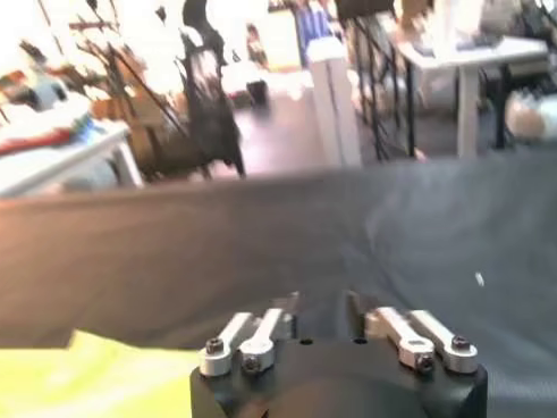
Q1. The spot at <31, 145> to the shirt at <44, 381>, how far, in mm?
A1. 965mm

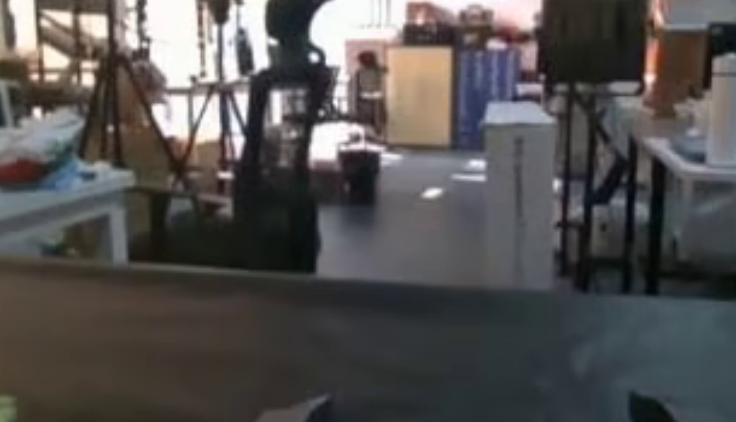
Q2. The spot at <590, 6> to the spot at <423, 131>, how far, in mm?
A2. 5056mm

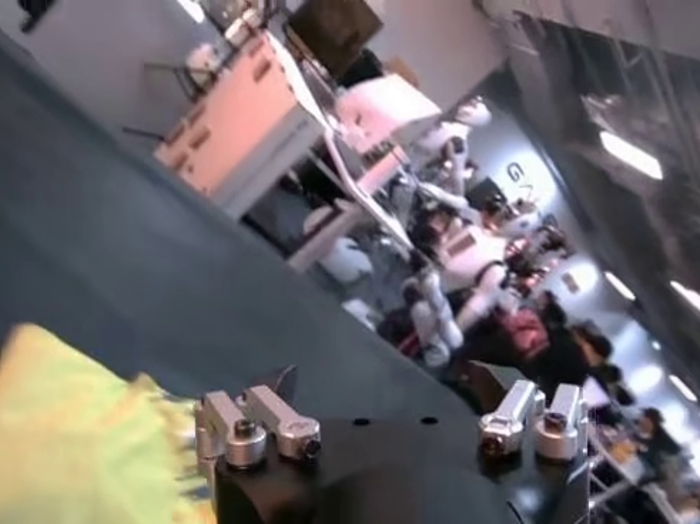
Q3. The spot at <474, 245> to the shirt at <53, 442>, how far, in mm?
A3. 2115mm

